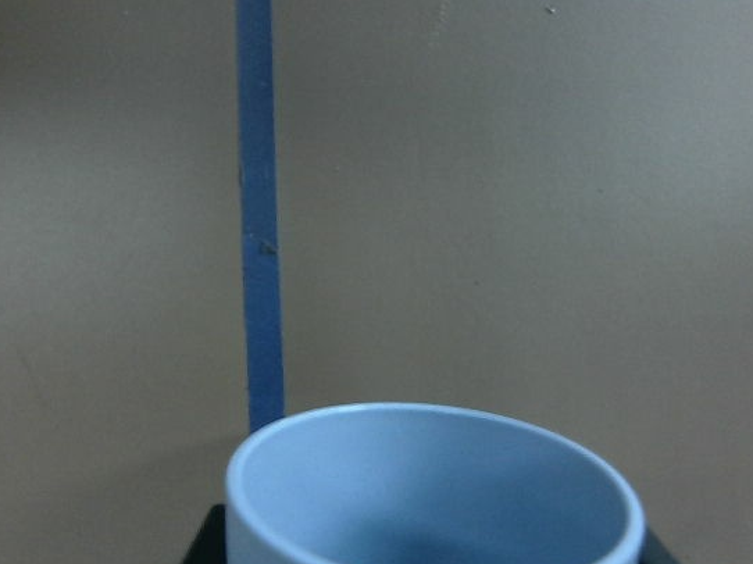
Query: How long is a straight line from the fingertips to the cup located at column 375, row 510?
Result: 10 mm.
